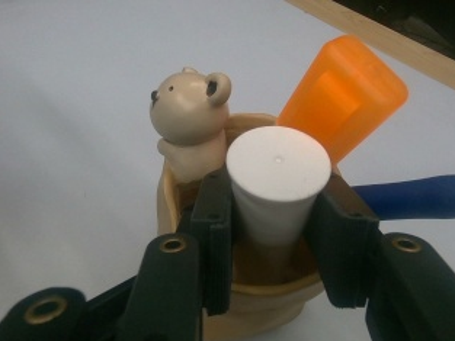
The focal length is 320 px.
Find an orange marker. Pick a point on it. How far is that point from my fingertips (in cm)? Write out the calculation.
Where the fingertips would meet: pixel (260, 192), depth ≈ 11.2 cm
Orange marker: pixel (345, 93), depth ≈ 7.2 cm
Forward = object depth - fingertip depth = 7.2 - 11.2 = -4.0 cm
Right of the fingertips ≈ 1.6 cm
Down from the fingertips ≈ -2.5 cm
Total distance = √(forward² + right² + down²) = √((-4.0)² + 1.6² + (-2.5)²) = 5.0 cm
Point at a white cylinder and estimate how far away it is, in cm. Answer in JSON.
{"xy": [278, 186], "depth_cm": 7.7}
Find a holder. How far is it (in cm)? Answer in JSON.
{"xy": [262, 319], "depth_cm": 10.0}
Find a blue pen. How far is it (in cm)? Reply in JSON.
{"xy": [429, 196], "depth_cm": 7.0}
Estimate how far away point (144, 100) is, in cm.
25.4
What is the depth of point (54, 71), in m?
0.267
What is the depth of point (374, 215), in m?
0.070
